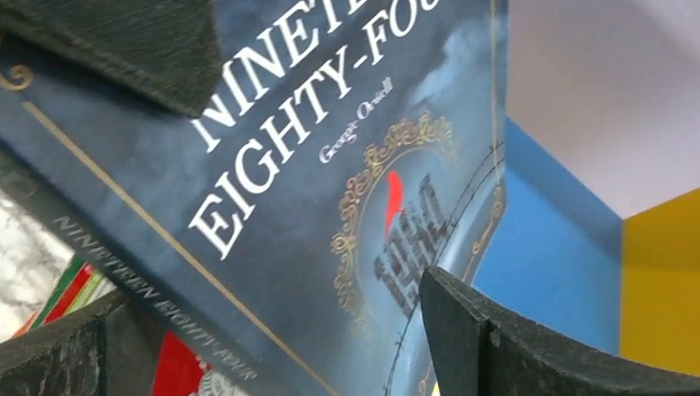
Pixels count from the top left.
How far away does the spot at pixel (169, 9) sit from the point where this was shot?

8.6cm

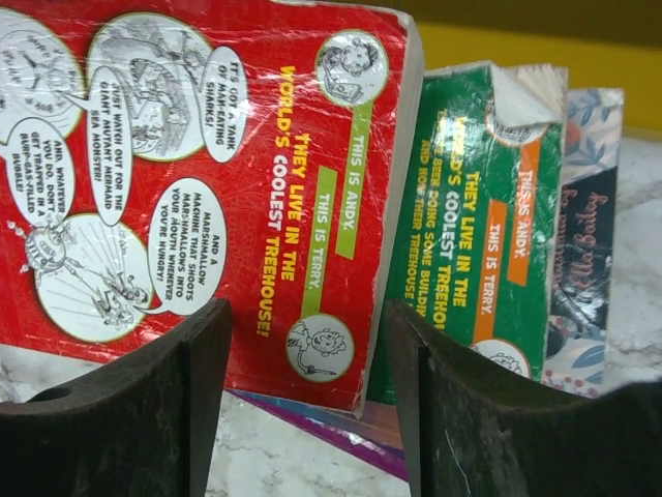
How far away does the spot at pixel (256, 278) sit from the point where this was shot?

15.3cm

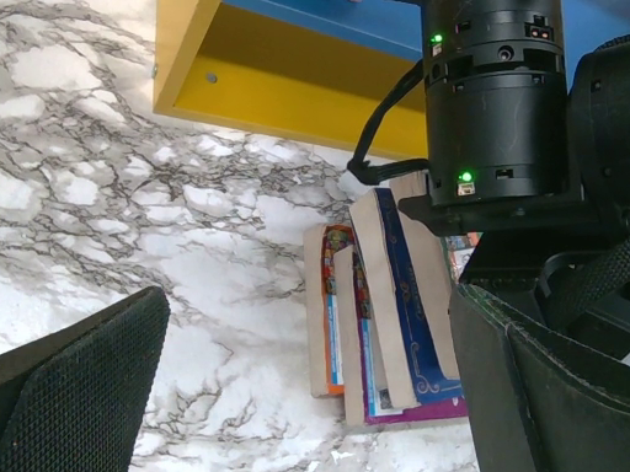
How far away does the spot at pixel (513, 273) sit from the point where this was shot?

21.3cm

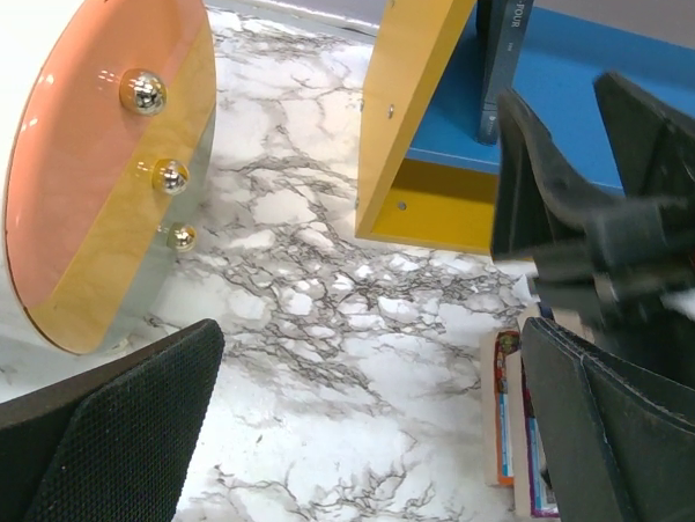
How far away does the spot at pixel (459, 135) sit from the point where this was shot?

37.8cm

